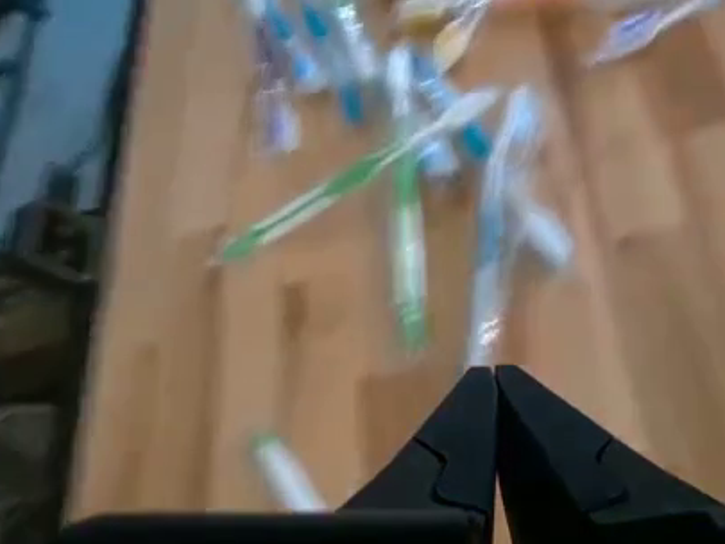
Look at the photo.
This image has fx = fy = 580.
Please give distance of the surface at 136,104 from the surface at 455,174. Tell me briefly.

Roughly 28.2 centimetres.

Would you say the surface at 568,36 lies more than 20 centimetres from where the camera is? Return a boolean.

True

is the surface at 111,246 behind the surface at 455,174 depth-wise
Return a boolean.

True

